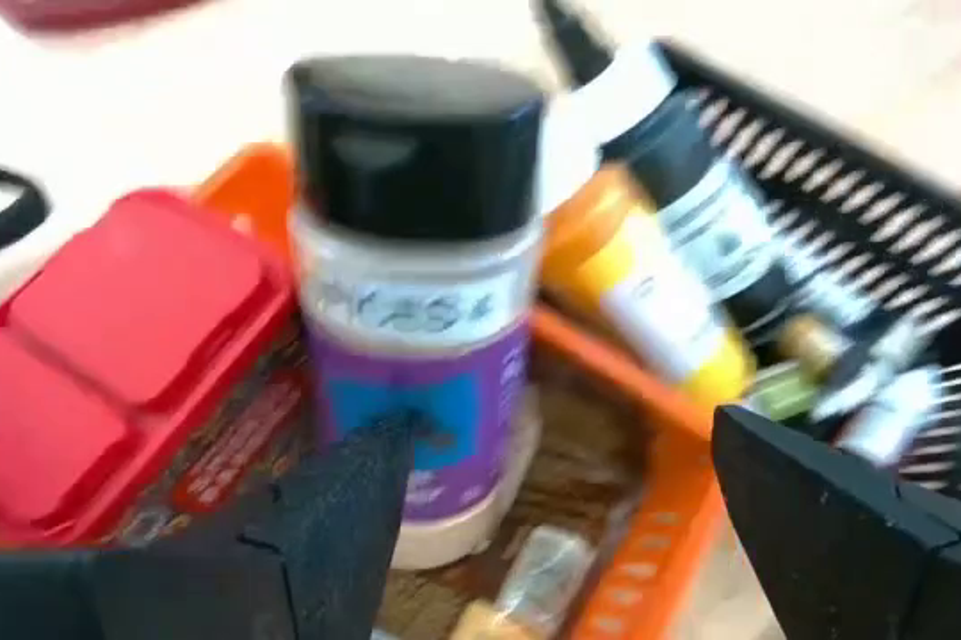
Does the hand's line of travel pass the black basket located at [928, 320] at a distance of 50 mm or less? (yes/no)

No

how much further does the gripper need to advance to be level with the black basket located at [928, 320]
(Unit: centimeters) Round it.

Still 6 cm.

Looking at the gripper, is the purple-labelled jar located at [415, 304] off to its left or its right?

The answer is left.

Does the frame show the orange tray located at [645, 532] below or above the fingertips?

The orange tray located at [645, 532] appears below the fingertips in the frame.

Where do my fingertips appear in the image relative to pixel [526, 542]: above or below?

In the image, the fingertips are above pixel [526, 542].

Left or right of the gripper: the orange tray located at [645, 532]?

Hmm, right.

